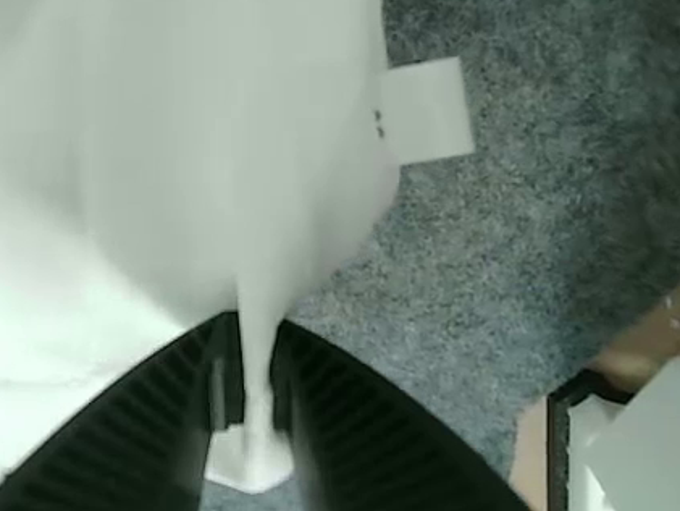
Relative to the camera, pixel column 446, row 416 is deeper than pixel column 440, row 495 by 5 inches.
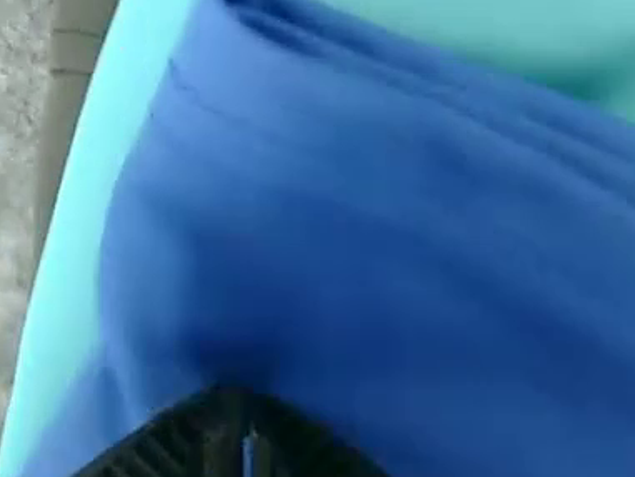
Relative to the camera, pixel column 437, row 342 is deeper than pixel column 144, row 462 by 1 inch.
